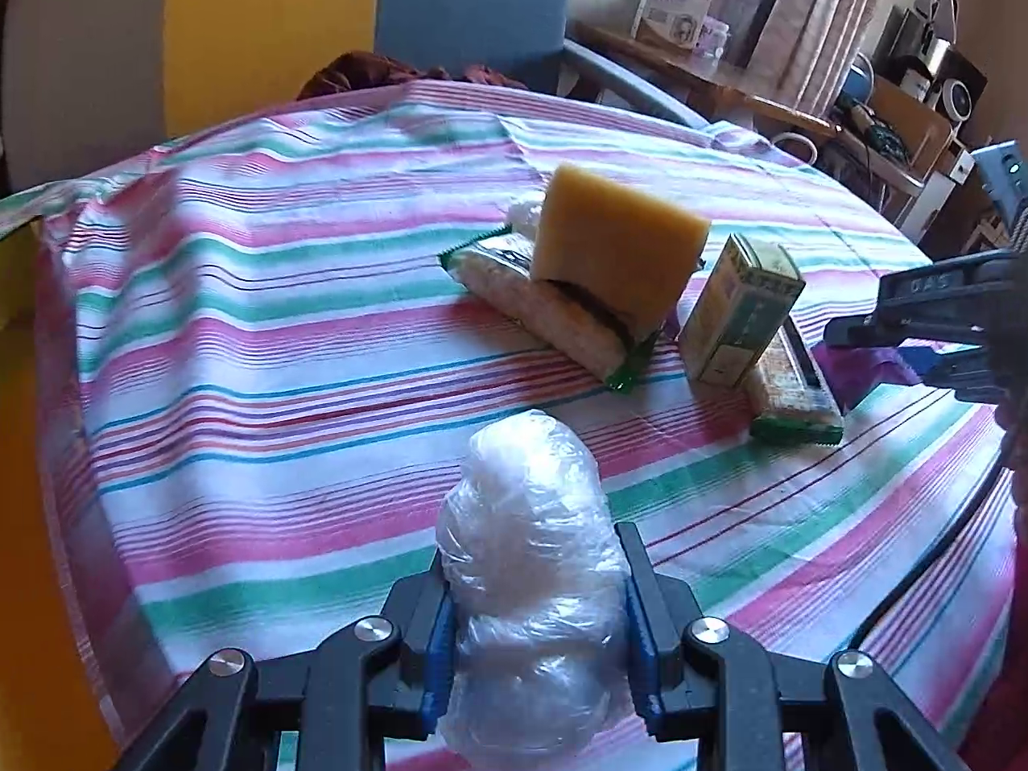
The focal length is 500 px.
With the gripper opened to 0.15 metres, will the yellow sponge fit between the fingers?
yep
So how far away from us is the yellow sponge in this picture? (in metres) Digits only.
0.186
Estimate the distance that separates the striped cloth at (270, 377) and the yellow sponge at (629, 247). (in metres) Digits only.
0.154
